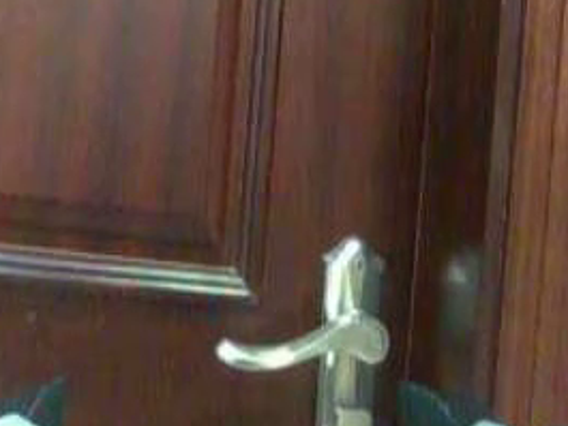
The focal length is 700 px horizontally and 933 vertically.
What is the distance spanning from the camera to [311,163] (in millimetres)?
505

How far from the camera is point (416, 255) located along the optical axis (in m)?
0.508

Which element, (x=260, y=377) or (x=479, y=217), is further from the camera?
(x=260, y=377)

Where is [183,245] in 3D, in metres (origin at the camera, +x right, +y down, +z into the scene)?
(-0.071, 0.016, 0.488)

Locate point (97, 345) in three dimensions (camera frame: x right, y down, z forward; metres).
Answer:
(-0.129, 0.068, 0.474)

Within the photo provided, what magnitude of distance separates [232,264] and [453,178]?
0.508 ft

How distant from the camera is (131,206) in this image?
478 millimetres

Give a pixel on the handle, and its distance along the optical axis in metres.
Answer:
[331,332], 0.470 metres

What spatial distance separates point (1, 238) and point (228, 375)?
0.173 m

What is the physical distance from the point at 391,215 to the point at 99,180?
0.687 ft

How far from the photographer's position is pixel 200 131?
486 millimetres

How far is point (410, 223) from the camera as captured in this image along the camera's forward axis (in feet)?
1.683

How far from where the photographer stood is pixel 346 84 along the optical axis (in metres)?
0.508

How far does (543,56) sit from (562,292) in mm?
103

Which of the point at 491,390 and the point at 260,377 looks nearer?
the point at 491,390

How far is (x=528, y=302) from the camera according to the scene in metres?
0.428

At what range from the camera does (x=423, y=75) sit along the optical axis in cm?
51.2
